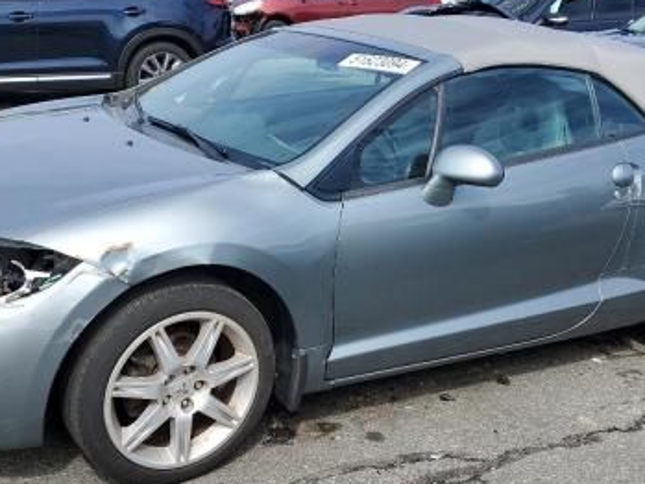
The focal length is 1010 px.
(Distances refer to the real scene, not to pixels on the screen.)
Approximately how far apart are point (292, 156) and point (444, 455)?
1.22m

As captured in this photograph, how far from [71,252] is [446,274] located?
1396 mm

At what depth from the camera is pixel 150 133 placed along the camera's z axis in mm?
3941

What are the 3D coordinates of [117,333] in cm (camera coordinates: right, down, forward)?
(-63, 28, 307)

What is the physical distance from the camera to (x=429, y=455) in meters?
3.69

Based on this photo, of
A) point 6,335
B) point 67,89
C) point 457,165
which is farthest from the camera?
point 67,89

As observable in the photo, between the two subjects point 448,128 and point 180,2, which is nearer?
point 448,128

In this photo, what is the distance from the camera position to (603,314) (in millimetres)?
4284

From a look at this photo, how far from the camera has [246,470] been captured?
11.5 feet

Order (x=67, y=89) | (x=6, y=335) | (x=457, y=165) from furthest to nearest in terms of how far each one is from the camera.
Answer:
(x=67, y=89) → (x=457, y=165) → (x=6, y=335)

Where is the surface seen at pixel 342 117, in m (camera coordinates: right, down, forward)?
(0.07, -0.46, 3.68)

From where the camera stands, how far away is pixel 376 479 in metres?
3.49

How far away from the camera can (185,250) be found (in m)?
3.14

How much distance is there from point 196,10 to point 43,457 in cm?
763

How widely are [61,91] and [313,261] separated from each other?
24.9ft

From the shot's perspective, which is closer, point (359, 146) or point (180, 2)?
point (359, 146)

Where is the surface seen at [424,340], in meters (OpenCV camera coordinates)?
(0.38, 0.37, 3.74)

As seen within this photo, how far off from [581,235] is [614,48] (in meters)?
1.00

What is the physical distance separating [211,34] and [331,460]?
25.0 ft

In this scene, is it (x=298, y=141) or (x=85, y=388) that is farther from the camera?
(x=298, y=141)

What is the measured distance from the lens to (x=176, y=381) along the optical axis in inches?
128

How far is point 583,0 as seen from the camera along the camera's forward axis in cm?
1371

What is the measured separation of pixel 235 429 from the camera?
3.42 m
